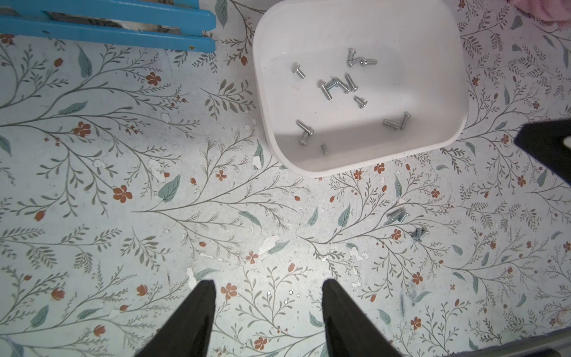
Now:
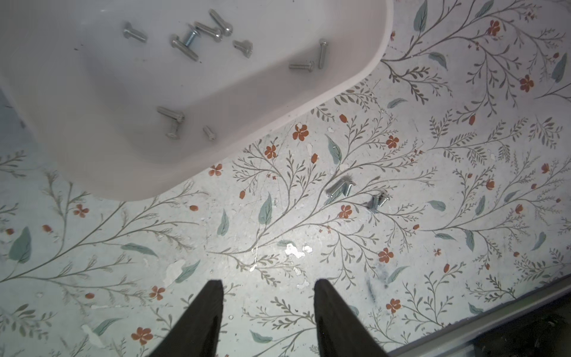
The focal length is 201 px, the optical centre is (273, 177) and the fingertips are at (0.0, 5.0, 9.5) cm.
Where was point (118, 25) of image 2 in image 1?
[291, 64]
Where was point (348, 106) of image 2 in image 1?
[412, 160]
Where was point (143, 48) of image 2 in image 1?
[300, 82]
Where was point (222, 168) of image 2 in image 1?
[324, 176]
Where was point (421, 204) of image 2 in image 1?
[447, 245]
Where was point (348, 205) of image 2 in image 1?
[399, 230]
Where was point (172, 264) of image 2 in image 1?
[269, 237]
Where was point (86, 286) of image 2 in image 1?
[203, 235]
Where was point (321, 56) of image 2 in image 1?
[404, 122]
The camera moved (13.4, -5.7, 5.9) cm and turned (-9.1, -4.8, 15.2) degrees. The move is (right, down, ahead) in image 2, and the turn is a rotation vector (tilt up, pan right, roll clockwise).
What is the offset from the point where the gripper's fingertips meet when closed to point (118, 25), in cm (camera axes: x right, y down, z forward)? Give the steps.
Match in image 1: (291, 64)
Lens distortion: small
Without the rotation = (291, 64) rotated by (9.1, 4.8, -15.2) degrees = (272, 14)
Shift in x = 272 − 118 = 154 px
Pixels from centre = 272 − 273 = -1 px
Depth = (focal length × move right − pixels from centre × move ahead) / shift = (201 × 13.4 − (-1) × 5.9) / 154 = (2693.4 − (-5.9)) / 154 = 2699.3 / 154 = 17.5 cm
Right of the camera ≈ -13.5 cm
Down from the camera ≈ -12.5 cm
Offset = (right, down, depth) − fingertips = (-13.5, -12.5, 17.5) − (0.0, 5.0, 9.5) = (-13.5, -17.5, 8.0) cm
Between the fingers? no
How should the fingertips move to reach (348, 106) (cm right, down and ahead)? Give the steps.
Match in image 1: (412, 160)
Lens distortion: small
Without the rotation = (412, 160) rotated by (9.1, 4.8, -15.2) degrees = (430, 82)
Shift in x = 430 − 348 = 82 px
Pixels from centre = 430 − 273 = 157 px
Depth = (focal length × move right − pixels from centre × move ahead) / shift = (201 × 13.4 − 157 × 5.9) / 82 = (2693.4 − 926.3) / 82 = 1767.1 / 82 = 21.5 cm
Right of the camera ≈ 8.1 cm
Down from the camera ≈ -7.1 cm
Offset = (right, down, depth) − fingertips = (8.1, -7.1, 21.5) − (0.0, 5.0, 9.5) = (8.1, -12.1, 12.0) cm
Between the fingers? no
